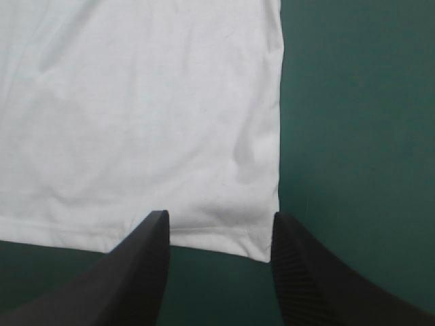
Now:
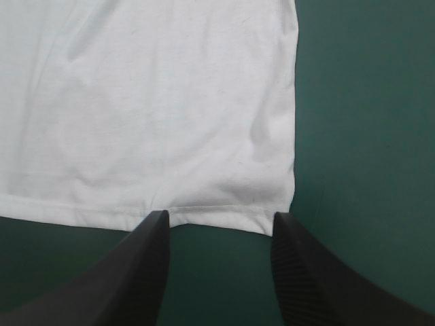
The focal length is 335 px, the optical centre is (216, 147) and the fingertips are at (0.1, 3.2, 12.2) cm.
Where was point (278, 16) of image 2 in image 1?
[263, 32]
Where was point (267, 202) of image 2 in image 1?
[251, 224]
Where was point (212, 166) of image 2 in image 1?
[194, 187]
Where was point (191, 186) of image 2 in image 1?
[172, 207]
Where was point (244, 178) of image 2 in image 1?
[227, 200]
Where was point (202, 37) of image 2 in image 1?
[183, 52]
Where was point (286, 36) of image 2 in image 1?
[271, 54]
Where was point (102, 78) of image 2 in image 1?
[77, 92]
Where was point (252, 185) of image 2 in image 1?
[236, 208]
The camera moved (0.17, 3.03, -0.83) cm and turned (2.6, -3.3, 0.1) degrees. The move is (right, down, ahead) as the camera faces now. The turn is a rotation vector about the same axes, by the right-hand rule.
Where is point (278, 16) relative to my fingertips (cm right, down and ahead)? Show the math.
Same point in image 1: (263, 32)
Lens distortion: small
With the camera's turn undone = (263, 32) rotated by (-2.6, 3.3, -0.1) degrees = (282, 48)
Parallax in y = 48 - 16 = 32 px
Pixels from centre = 48 - 147 = -99 px
Depth = (focal length * move down - pixels from centre * move ahead) / parallax = (335 * 3.03 - (-99) * (-0.83)) / 32 = (1015.05 - 82.17) / 32 = 932.88 / 32 = 29.2 cm
Right of the camera = (x - centre x) * depth / focal length = (278 - 216) * 29.2 / 335 = 5.4 cm
Down from the camera = (y - centre y) * depth / focal length = (16 - 147) * 29.2 / 335 = -11.4 cm
From the fingertips = (right, down, depth) - fingertips = (5.4, -11.4, 29.2) - (0.1, 3.2, 12.2) = (5.3, -14.6, 17.0) cm
Between the fingers? no
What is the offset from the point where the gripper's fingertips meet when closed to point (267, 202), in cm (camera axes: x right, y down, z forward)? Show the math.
Same point in image 1: (251, 224)
Lens distortion: small
With the camera's turn undone = (251, 224) rotated by (-2.6, 3.3, -0.1) degrees = (271, 241)
Parallax in y = 241 - 202 = 39 px
Pixels from centre = 241 - 147 = 94 px
Depth = (focal length * move down - pixels from centre * move ahead) / parallax = (335 * 3.03 - 94 * (-0.83)) / 39 = (1015.05 - (-78.02)) / 39 = 1093.07 / 39 = 28.0 cm
Right of the camera = (x - centre x) * depth / focal length = (267 - 216) * 28.0 / 335 = 4.3 cm
Down from the camera = (y - centre y) * depth / focal length = (202 - 147) * 28.0 / 335 = 4.6 cm
From the fingertips = (right, down, depth) - fingertips = (4.3, 4.6, 28.0) - (0.1, 3.2, 12.2) = (4.2, 1.4, 15.8) cm
Between the fingers? no
